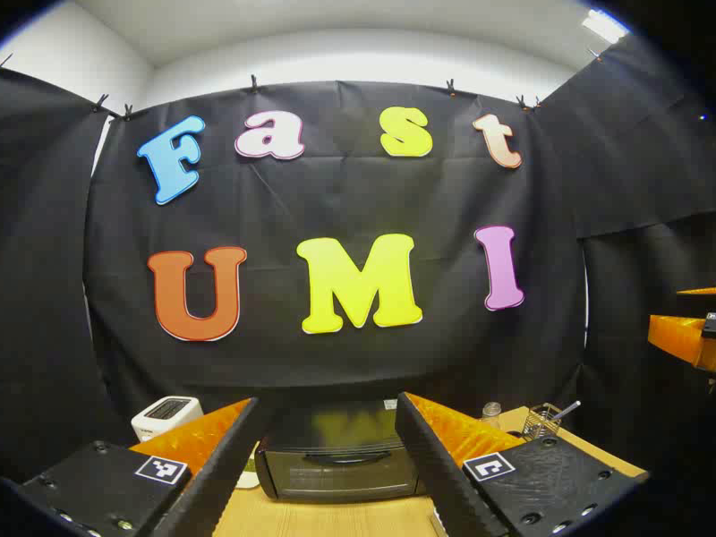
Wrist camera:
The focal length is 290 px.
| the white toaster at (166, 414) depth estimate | 0.455 metres |
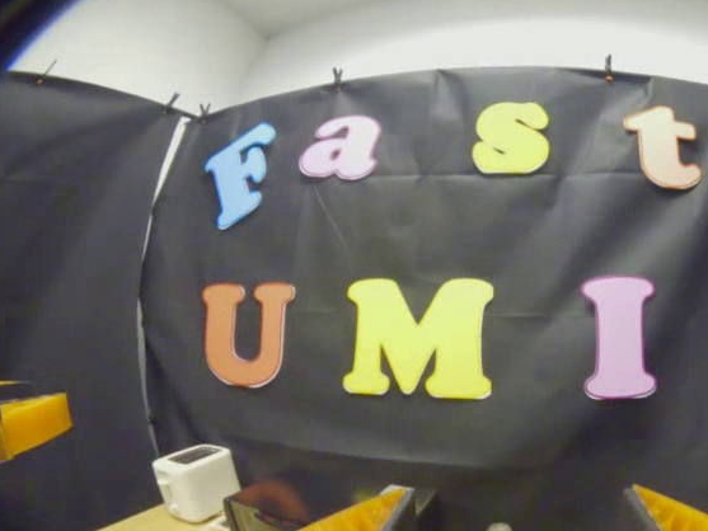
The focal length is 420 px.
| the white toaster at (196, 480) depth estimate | 0.833 metres |
